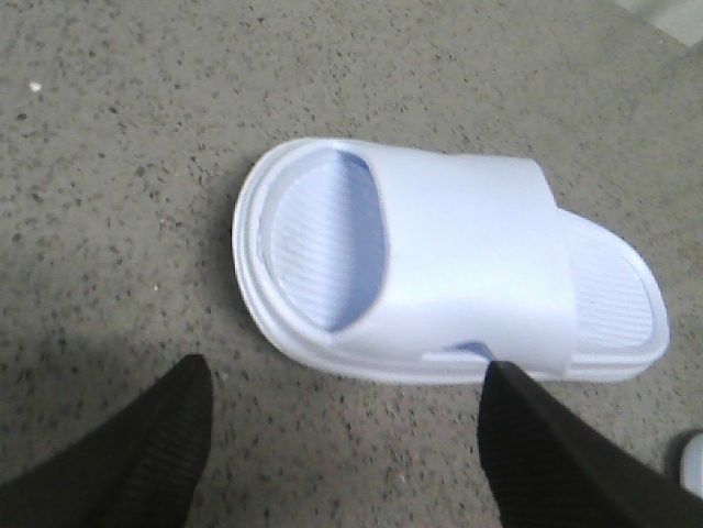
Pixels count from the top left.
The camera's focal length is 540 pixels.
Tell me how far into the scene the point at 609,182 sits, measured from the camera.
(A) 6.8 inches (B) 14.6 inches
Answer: B
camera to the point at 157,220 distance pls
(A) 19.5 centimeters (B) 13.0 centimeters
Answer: A
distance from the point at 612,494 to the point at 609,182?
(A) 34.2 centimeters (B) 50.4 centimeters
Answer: A
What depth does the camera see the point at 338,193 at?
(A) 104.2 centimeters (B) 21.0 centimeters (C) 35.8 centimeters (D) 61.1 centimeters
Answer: B
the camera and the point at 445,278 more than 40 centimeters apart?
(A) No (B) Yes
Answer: A
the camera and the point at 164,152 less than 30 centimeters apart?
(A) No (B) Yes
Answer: B
